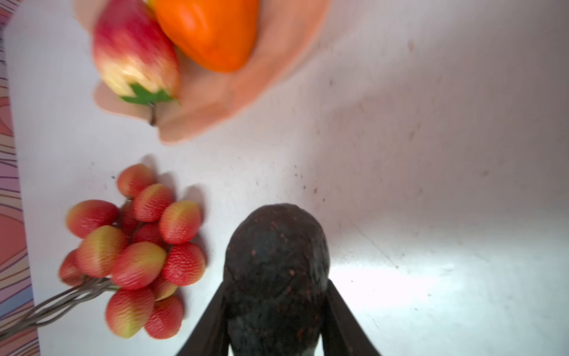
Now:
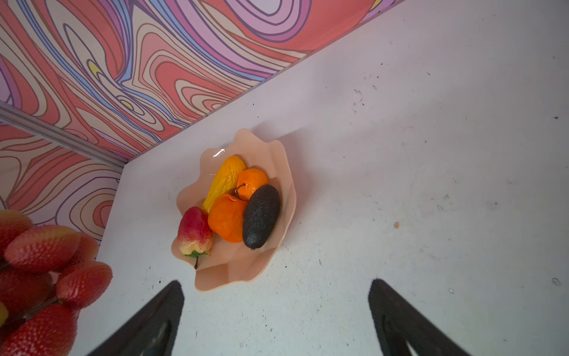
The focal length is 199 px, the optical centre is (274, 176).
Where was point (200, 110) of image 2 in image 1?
out of view
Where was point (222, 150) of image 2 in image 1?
out of view
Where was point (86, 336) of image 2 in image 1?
[44, 263]
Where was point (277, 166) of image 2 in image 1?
out of view
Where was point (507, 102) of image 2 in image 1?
out of view
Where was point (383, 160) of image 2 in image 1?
out of view
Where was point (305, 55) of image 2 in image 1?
out of view
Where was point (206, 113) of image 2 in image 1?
out of view
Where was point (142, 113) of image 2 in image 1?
out of view
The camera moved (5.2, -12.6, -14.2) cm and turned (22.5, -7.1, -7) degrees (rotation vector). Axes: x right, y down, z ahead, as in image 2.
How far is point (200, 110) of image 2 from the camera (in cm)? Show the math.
Same point in image 1: out of view, so can't triangulate
Depth by eye ≈ 62.2 cm
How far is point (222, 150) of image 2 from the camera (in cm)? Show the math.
Same point in image 1: out of view, so can't triangulate
Depth by eye ≈ 40.6 cm
